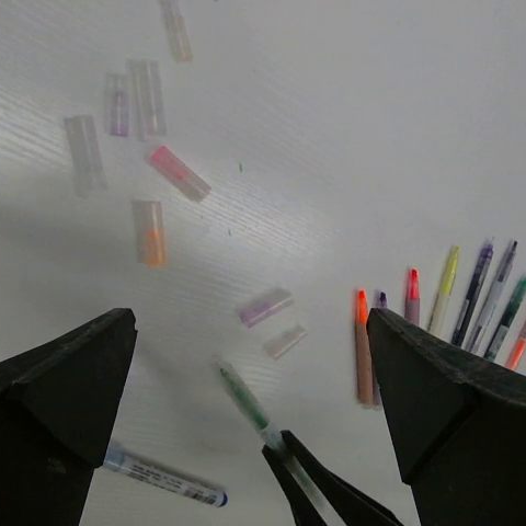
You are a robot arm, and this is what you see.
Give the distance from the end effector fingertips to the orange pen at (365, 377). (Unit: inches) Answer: Approx. 9.6 inches
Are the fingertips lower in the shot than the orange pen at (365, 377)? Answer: No
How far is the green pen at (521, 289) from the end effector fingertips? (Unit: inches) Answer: Approx. 15.8 inches
